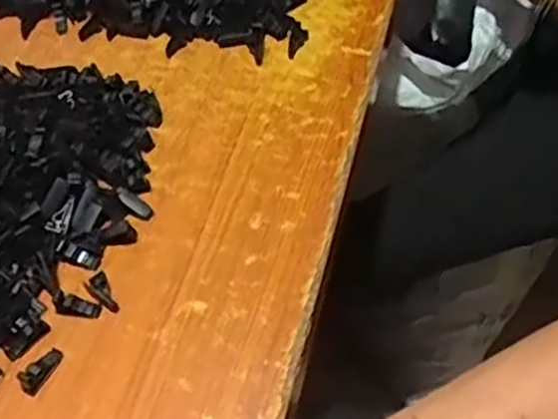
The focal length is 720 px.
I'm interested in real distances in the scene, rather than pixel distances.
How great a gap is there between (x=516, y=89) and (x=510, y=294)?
0.899ft

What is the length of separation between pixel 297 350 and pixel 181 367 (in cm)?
7.1

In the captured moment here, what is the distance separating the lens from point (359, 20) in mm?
618

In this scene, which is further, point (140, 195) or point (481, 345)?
point (481, 345)

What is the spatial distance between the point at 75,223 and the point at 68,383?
11.9 cm

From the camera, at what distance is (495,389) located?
32.1cm

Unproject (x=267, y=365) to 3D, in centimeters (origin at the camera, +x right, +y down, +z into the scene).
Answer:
(-0.7, 9.4, 43.3)

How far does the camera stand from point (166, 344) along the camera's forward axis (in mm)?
448

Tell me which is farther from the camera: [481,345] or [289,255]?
[481,345]

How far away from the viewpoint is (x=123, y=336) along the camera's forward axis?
45.5cm

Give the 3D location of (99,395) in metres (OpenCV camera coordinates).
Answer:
(-0.108, 0.112, 0.431)

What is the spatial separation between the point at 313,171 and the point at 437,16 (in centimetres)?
54.2

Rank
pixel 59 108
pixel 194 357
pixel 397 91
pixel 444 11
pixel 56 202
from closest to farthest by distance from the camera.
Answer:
pixel 194 357, pixel 56 202, pixel 59 108, pixel 397 91, pixel 444 11

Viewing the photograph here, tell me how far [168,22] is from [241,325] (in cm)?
30.1

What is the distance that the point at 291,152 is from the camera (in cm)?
53.4

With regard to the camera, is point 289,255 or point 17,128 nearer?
point 289,255

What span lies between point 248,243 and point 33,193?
15.5cm

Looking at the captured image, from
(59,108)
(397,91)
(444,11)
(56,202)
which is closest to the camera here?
(56,202)

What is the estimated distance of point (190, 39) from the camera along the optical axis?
627 millimetres

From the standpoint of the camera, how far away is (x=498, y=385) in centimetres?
32.3

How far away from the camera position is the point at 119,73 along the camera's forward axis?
0.617 m

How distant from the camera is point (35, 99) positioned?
56.6 centimetres

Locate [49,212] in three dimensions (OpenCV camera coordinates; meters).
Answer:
(-0.162, 0.002, 0.506)
